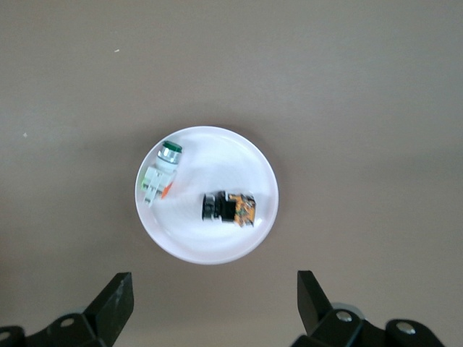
- In photo terms, if a rope tied to the small green-and-white component at column 160, row 173 is pulled leftwards, does the small green-and-white component at column 160, row 173 move toward the centre or away from the centre?
A. toward the centre
B. away from the centre
- B
- To bring the small green-and-white component at column 160, row 173 to the middle of the view, should the image content be dragged left or right?
A. left
B. right
- B
